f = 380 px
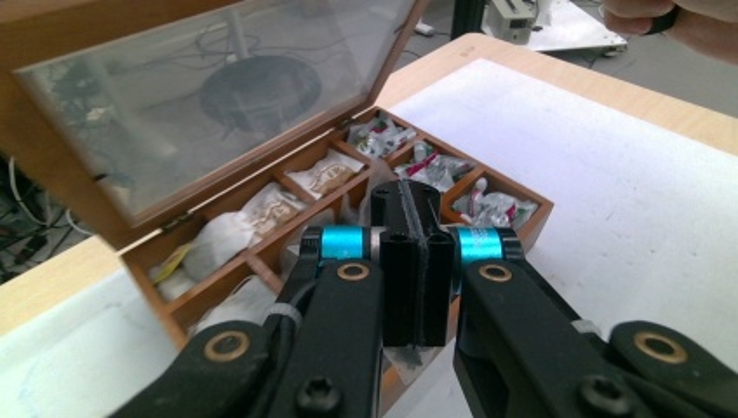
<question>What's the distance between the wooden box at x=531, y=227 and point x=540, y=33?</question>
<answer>201.9 centimeters</answer>
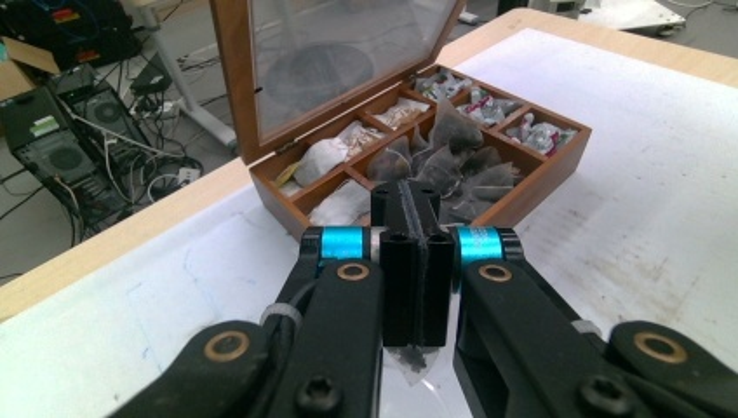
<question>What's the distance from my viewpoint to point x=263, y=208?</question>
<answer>38.9 centimeters</answer>
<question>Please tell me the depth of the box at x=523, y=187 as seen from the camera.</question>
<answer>30.5 centimeters</answer>
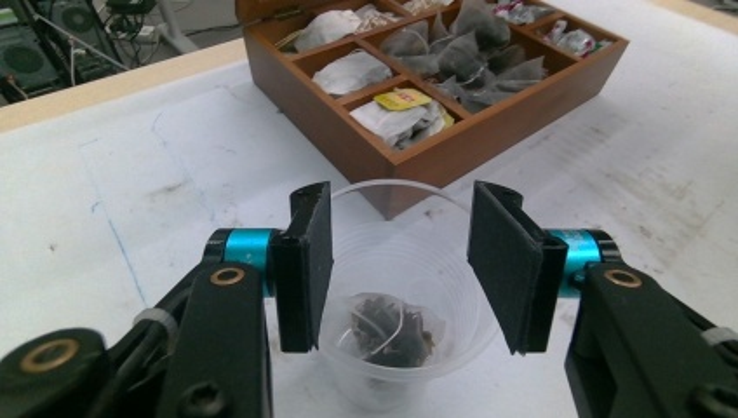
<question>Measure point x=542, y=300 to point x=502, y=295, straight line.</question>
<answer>1.4 centimeters</answer>
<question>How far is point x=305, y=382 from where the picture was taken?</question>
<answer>18.3 centimeters</answer>
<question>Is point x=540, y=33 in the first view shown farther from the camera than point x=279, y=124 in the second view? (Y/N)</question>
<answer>Y</answer>
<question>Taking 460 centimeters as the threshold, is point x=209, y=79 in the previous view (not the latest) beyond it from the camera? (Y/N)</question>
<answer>N</answer>
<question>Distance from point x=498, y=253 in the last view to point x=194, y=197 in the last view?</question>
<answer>21.9 centimeters</answer>
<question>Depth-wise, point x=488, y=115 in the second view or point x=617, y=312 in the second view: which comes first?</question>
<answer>point x=617, y=312 in the second view</answer>
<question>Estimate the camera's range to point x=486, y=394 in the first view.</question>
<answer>7.4 centimeters</answer>
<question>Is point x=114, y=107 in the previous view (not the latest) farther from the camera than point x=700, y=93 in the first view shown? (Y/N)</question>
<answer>N</answer>
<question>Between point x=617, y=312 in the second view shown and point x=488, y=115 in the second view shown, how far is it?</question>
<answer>21.4 centimeters</answer>
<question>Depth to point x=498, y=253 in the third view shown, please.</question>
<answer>9.6 centimeters</answer>
